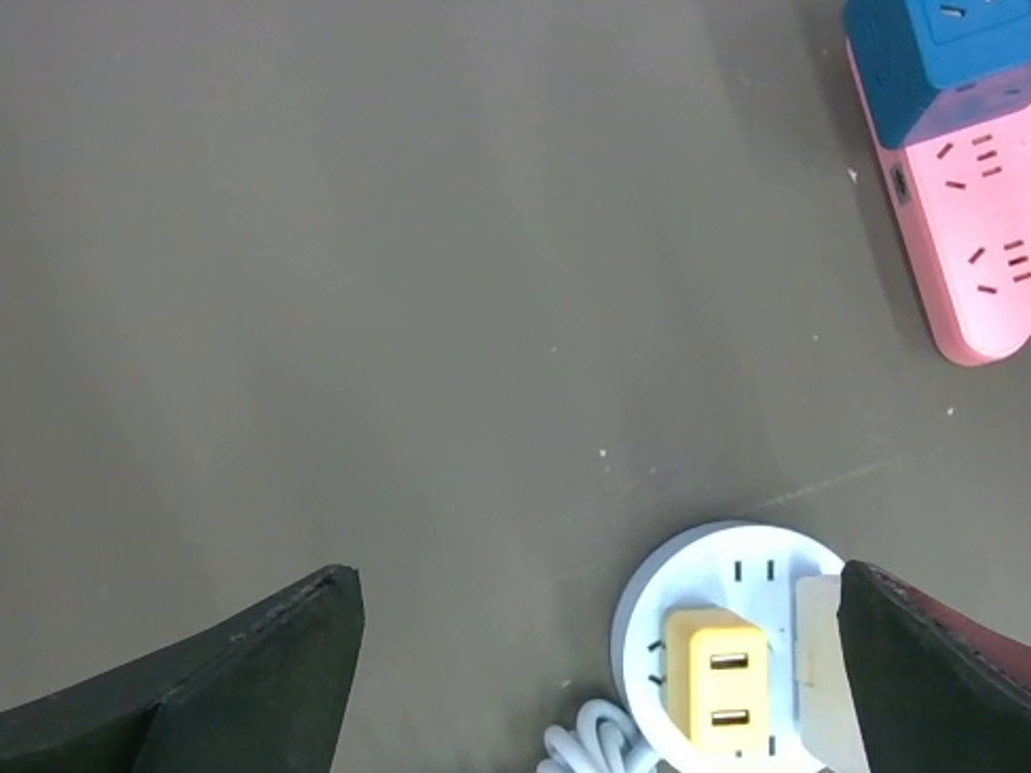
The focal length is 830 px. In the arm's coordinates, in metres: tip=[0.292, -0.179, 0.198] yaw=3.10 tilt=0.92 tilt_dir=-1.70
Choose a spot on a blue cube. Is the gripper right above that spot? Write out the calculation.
Blue cube: at (958, 49)
Spot straight below the gripper: (548, 547)
Gap right in the picture: about 0.123 m
Gap up in the picture: about 0.157 m
Picture right, in the arm's axes = (cos(yaw), sin(yaw)) = (cos(3.10), sin(3.10)) = (-0.999, 0.042)
Picture up, in the arm's axes = (-sin(yaw), cos(yaw)) = (-0.042, -0.999)
Move = gap right * picture right + gap up * picture up = 0.123 * (-0.999, 0.042) + 0.157 * (-0.042, -0.999) = (-0.129, -0.152) m
New position = tip + move = (0.292, -0.179) + (-0.129, -0.152) = (0.163, -0.331) m
Distance to move = sqrt((-0.129)^2 + (-0.152)^2) = 0.199 m
Lined up (within 0.02 m)? 0.199 >= 0.02, so no
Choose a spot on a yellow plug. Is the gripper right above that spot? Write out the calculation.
Yellow plug: at (715, 647)
Spot straight below the gripper: (548, 547)
Gap right in the picture: about 0.048 m
Gap up in the picture: about -0.029 m
Picture right, in the arm's axes = (cos(yaw), sin(yaw)) = (cos(3.10), sin(3.10)) = (-0.999, 0.042)
Picture up, in the arm's axes = (-sin(yaw), cos(yaw)) = (-0.042, -0.999)
Move = gap right * picture right + gap up * picture up = 0.048 * (-0.999, 0.042) + (-0.029) * (-0.042, -0.999) = (-0.047, 0.031) m
New position = tip + move = (0.292, -0.179) + (-0.047, 0.031) = (0.245, -0.148) m
Distance to move = sqrt((-0.047)^2 + 0.031^2) = 0.056 m
Lined up (within 0.02 m)? 0.056 >= 0.02, so no
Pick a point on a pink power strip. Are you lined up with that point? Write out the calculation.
Pink power strip: at (1006, 203)
Spot straight below the gripper: (548, 547)
Gap right in the picture: about 0.172 m
Gap up in the picture: about 0.131 m
Picture right, in the arm's axes = (cos(yaw), sin(yaw)) = (cos(3.10), sin(3.10)) = (-0.999, 0.042)
Picture up, in the arm's axes = (-sin(yaw), cos(yaw)) = (-0.042, -0.999)
Move = gap right * picture right + gap up * picture up = 0.172 * (-0.999, 0.042) + 0.131 * (-0.042, -0.999) = (-0.177, -0.124) m
New position = tip + move = (0.292, -0.179) + (-0.177, -0.124) = (0.115, -0.303) m
Distance to move = sqrt((-0.177)^2 + (-0.124)^2) = 0.216 m
Lined up (within 0.02 m)? 0.216 >= 0.02, so no
